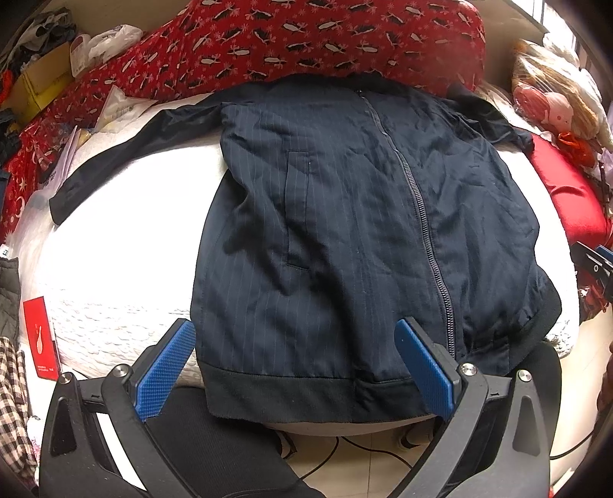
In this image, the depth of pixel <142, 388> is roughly 55 millimetres.
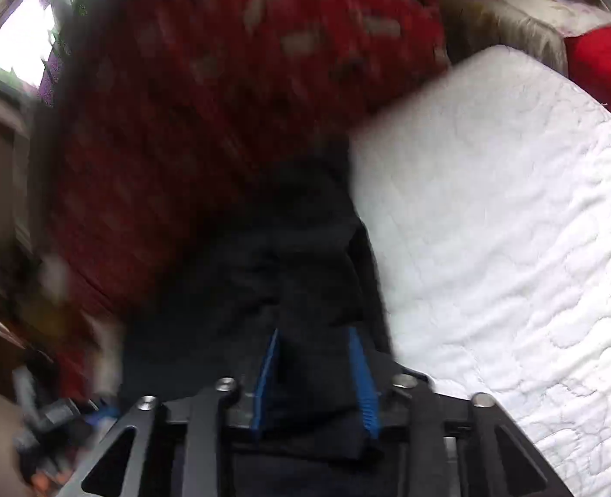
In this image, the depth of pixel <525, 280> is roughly 102 millimetres.
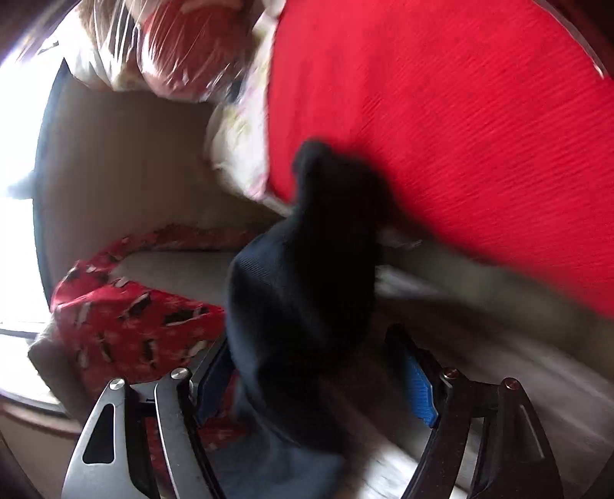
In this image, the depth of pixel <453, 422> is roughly 44 millimetres.
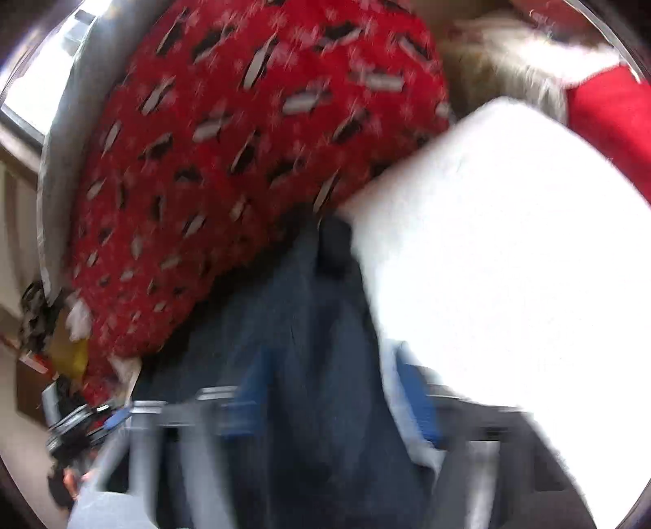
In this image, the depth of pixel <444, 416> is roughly 67 millimetres.
